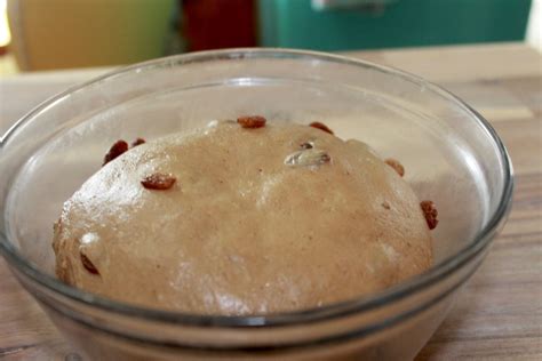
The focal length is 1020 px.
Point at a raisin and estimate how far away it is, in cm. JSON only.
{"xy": [158, 182], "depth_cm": 44.9}
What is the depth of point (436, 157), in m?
0.541
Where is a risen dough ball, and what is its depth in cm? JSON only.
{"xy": [242, 222], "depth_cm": 43.0}
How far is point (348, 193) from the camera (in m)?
0.447
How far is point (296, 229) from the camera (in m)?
0.427
